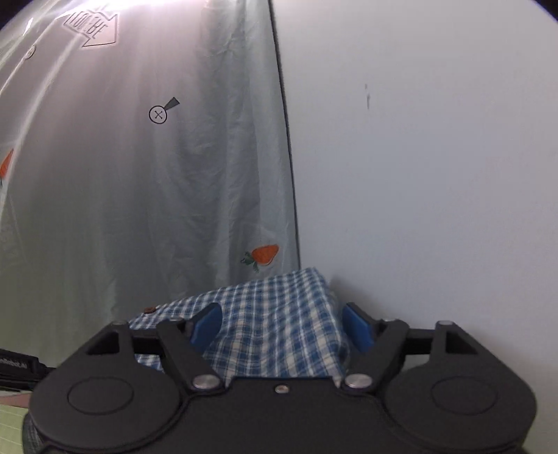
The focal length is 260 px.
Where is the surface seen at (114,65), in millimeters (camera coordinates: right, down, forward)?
(-261, -272, 266)

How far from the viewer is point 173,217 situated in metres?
0.388

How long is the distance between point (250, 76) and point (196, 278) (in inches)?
13.34

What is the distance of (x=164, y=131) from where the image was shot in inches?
13.69

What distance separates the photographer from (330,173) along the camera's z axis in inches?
10.70

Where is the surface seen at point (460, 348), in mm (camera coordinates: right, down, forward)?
(62, 37, 72)

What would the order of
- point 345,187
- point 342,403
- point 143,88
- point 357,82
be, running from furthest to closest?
point 143,88 → point 345,187 → point 357,82 → point 342,403

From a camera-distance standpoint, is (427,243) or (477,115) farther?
(427,243)

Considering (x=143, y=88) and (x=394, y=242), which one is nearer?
(x=394, y=242)

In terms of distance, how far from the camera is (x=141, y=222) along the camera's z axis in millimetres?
367

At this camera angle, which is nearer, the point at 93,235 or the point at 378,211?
the point at 378,211

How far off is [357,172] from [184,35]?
0.368 m

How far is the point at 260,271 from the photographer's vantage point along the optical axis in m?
0.438

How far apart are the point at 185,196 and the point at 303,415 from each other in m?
0.395

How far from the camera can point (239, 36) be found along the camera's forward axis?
1.074ft

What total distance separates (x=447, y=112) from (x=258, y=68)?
12.78 inches

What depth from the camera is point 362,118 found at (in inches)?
7.75

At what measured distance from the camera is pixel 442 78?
0.110 m

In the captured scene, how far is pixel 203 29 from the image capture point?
0.313 meters

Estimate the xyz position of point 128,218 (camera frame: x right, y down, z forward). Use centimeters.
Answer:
(-24.6, -4.0, 35.7)

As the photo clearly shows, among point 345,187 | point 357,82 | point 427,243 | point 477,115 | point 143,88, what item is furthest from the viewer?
point 143,88

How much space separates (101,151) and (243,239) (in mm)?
278

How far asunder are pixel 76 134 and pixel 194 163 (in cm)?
20.8
